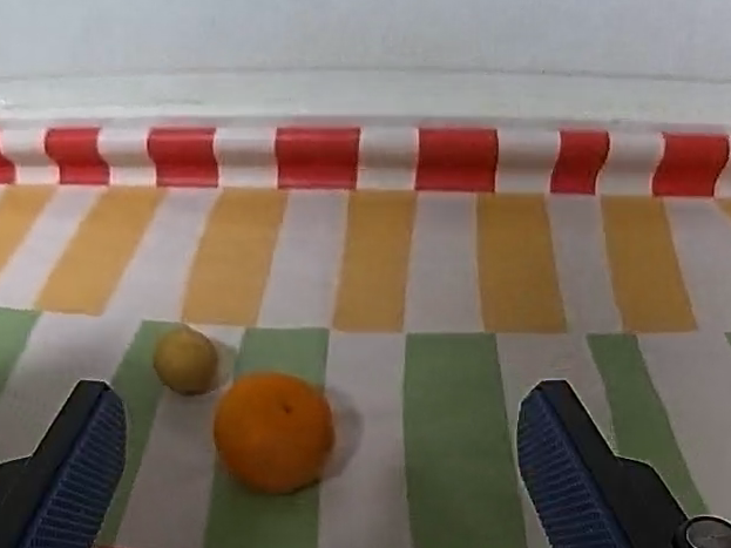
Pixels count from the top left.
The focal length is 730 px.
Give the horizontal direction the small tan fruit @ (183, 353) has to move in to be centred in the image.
Right
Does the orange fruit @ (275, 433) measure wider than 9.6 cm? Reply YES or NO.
NO
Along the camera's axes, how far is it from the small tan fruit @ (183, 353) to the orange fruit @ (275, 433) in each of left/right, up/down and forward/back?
3.8 cm right, then 1.6 cm down, then 4.6 cm back
